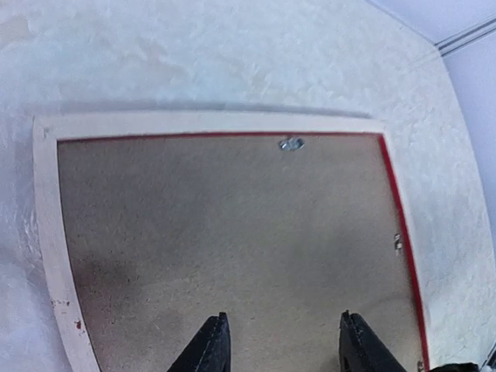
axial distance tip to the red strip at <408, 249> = 18cm
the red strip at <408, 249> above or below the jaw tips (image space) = above
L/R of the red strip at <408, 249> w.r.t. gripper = right
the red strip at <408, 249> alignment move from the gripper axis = right 14cm and down 12cm
